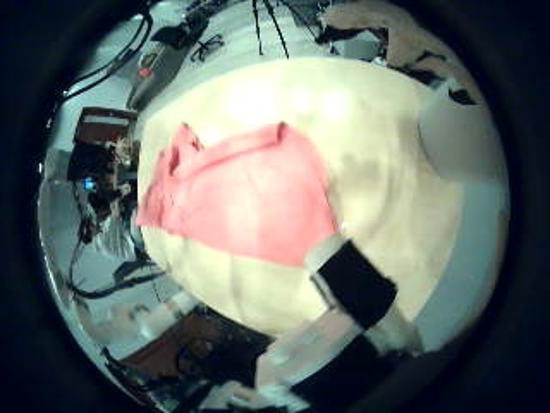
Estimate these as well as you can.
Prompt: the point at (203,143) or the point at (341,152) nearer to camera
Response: the point at (341,152)

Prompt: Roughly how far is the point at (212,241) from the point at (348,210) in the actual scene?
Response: 291 millimeters

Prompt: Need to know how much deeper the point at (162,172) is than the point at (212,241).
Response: 46 millimeters

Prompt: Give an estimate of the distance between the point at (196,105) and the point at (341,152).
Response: 401 millimeters

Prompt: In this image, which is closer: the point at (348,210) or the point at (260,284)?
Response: the point at (348,210)

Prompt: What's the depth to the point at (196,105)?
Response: 288 millimeters

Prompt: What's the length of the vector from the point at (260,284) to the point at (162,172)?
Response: 434 millimeters

